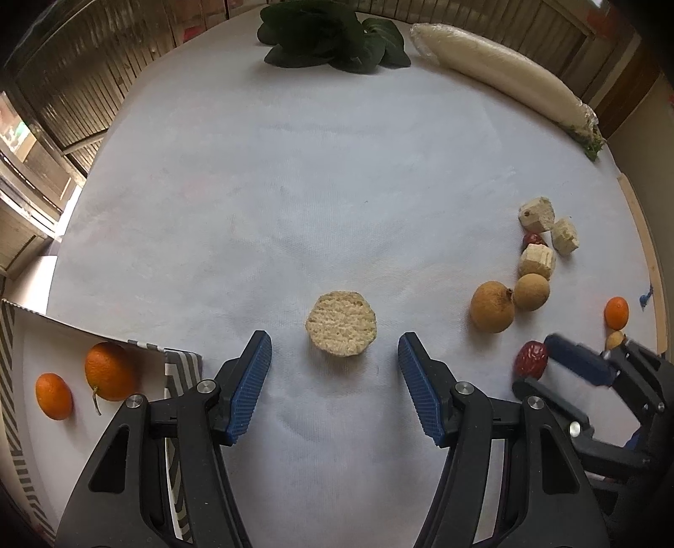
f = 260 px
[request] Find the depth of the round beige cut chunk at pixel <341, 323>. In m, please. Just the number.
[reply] 0.111
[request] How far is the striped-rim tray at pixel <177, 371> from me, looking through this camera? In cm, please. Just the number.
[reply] 8.9
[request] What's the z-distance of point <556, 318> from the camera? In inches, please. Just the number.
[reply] 5.4
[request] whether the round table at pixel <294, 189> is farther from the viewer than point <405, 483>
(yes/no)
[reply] Yes.
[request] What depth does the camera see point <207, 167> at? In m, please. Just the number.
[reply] 0.155
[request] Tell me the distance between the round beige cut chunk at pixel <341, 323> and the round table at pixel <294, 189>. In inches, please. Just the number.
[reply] 3.5
